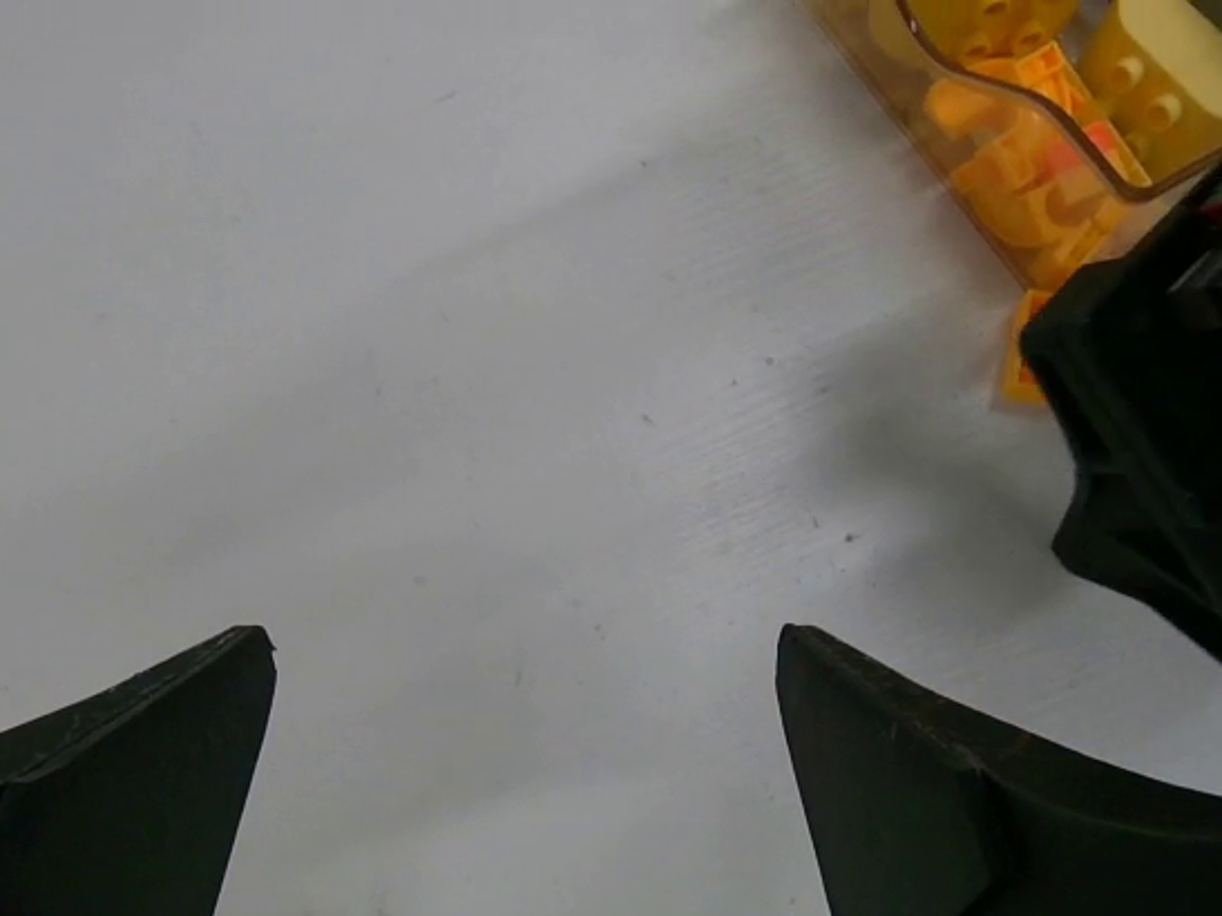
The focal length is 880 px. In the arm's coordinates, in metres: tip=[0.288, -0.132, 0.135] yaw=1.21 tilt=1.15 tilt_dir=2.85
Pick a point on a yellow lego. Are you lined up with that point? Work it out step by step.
Yellow lego: at (1167, 77)
Spot straight below the gripper: (598, 702)
Error right in the picture ~ 0.170 m
Error up in the picture ~ 0.167 m
Picture right, in the arm's axes = (cos(yaw), sin(yaw)) = (cos(1.21), sin(1.21)) = (0.353, 0.936)
Picture up, in the arm's axes = (-sin(yaw), cos(yaw)) = (-0.936, 0.353)
Move = error right * picture right + error up * picture up = 0.170 * (0.353, 0.936) + 0.167 * (-0.936, 0.353) = (-0.096, 0.218) m
New position = tip + move = (0.288, -0.132) + (-0.096, 0.218) = (0.192, 0.086) m
Length of the move = sqrt((-0.096)**2 + 0.218**2) = 0.238 m
Lined up (within 0.02 m)? 0.238 >= 0.02, so no
